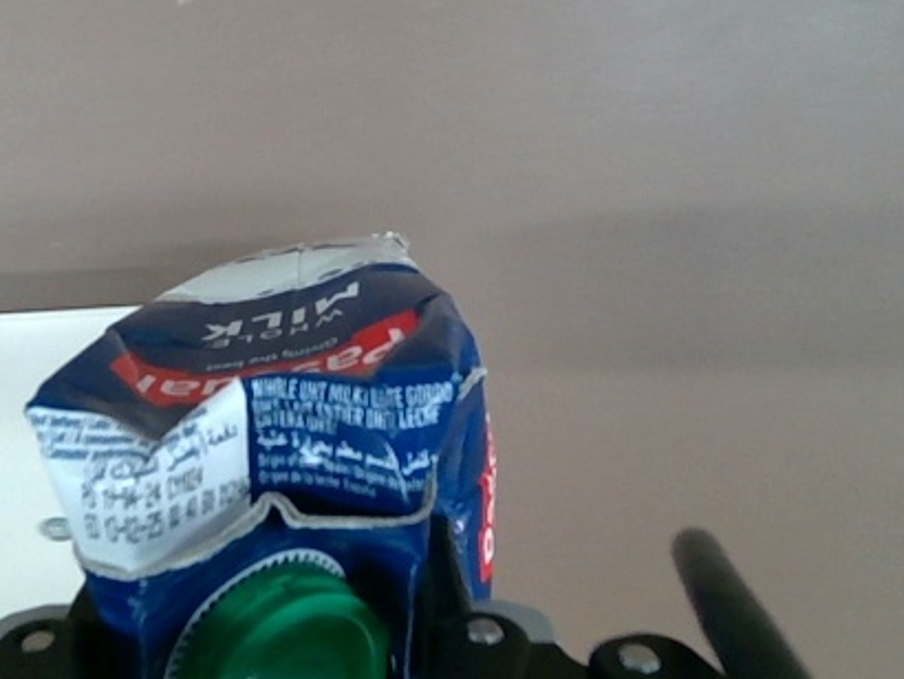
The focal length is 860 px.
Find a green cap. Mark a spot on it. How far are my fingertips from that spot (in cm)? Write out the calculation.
Where the fingertips would meet: at (281, 556), depth: about 16.4 cm
Green cap: at (281, 671), depth: about 11.8 cm
Ahead = object depth - fingertip depth = 11.8 - 16.4 = -4.6 cm
Right of the fingertips: about 0.3 cm
Down from the fingertips: about 0.0 cm
Distance = sqrt(ahead^2 + right^2 + down^2) = sqrt((-4.6)^2 + 0.3^2 + 0.0^2) = 4.6 cm
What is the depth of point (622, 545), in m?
0.491
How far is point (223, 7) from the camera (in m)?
0.469
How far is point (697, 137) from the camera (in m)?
0.455
